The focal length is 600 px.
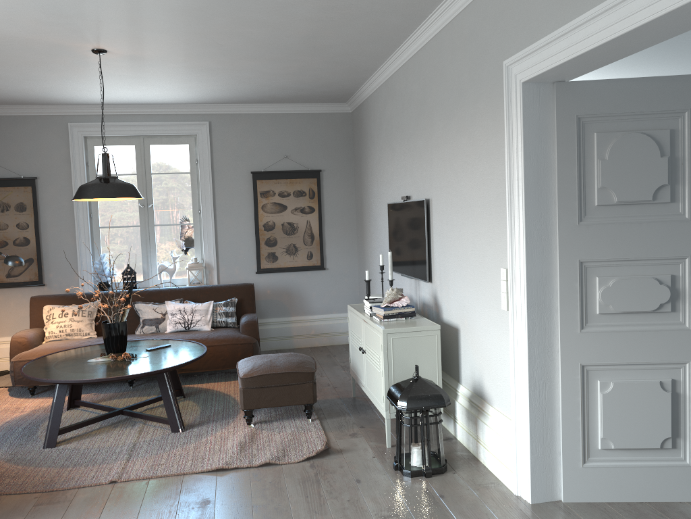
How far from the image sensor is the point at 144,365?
13.8 feet

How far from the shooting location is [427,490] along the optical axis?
3.18 meters

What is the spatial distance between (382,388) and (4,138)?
193 inches

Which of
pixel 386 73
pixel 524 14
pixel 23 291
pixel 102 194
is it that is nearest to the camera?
pixel 524 14

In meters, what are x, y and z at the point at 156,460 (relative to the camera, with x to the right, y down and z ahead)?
(-1.17, 1.27, 3.71)

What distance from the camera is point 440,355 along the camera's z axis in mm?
3806

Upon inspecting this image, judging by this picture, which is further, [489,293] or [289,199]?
[289,199]

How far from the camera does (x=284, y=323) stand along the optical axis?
267 inches

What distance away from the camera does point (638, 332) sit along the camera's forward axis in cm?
291

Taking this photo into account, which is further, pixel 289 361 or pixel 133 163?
pixel 133 163

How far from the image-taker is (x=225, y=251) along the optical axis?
6.65 m

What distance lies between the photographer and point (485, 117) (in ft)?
10.8

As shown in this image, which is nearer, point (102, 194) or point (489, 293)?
point (489, 293)

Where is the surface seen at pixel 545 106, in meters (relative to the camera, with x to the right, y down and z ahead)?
(0.96, -0.72, 2.88)

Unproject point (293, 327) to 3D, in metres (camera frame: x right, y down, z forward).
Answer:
(-0.59, 0.81, 6.80)

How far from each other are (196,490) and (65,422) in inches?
68.3

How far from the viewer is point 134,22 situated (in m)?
3.77

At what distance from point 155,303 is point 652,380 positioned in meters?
4.40

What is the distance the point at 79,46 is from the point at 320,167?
3060 mm

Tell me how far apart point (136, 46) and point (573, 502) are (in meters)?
4.01

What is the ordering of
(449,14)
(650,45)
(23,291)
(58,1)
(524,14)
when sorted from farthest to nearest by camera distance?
(23,291) → (449,14) → (58,1) → (524,14) → (650,45)

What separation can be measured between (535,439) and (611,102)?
1674 mm

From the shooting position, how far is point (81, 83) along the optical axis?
5.30m
